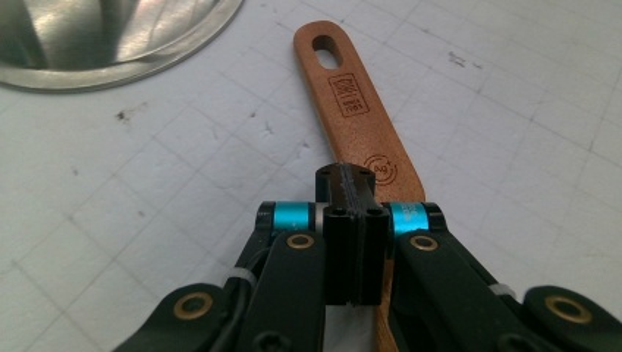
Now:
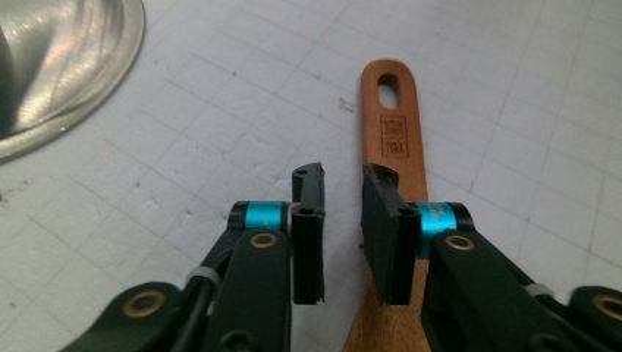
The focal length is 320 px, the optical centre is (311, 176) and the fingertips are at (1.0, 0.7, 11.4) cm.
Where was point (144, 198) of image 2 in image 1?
[260, 128]
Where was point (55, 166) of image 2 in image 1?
[172, 92]
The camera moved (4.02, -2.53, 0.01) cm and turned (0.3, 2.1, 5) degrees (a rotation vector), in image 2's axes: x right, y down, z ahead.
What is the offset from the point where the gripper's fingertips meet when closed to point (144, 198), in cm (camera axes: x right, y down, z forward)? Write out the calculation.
In image 1: (260, 128)
Lens distortion: small
Without the rotation = (260, 128) rotated by (-0.3, -2.1, -5) degrees = (244, 135)
Shift in x = 244 − 144 = 100 px
Pixels from centre = 244 − 311 = -67 px
Depth = (focal length × move right − pixels from centre × move ahead) / shift = (320 × 4.02 − (-67) × 0.01) / 100 = (1286.4 − (-0.67)) / 100 = 1287.07 / 100 = 12.9 cm
Right of the camera = (x − centre x) × depth / focal length = (144 − 311) × 12.9 / 320 = -6.7 cm
Down from the camera = (y − centre y) × depth / focal length = (198 − 176) × 12.9 / 320 = 0.9 cm
From the fingertips = (right, down, depth) − fingertips = (-6.7, 0.9, 12.9) − (1.0, 0.7, 11.4) = (-7.7, 0.2, 1.5) cm
Between the fingers? no
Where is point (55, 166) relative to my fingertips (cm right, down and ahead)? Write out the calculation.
In image 1: (172, 92)
Lens distortion: small
Without the rotation = (172, 92) rotated by (-0.3, -2.1, -5) degrees = (151, 105)
Shift in x = 151 − 55 = 96 px
Pixels from centre = 151 − 311 = -160 px
Depth = (focal length × move right − pixels from centre × move ahead) / shift = (320 × 4.02 − (-160) × 0.01) / 96 = (1286.4 − (-1.6)) / 96 = 1288 / 96 = 13.4 cm
Right of the camera ≈ -10.9 cm
Down from the camera ≈ -0.4 cm
From the fingertips = (right, down, depth) − fingertips = (-10.9, -0.4, 13.4) − (1.0, 0.7, 11.4) = (-11.9, -1.1, 2.0) cm
Between the fingers? no
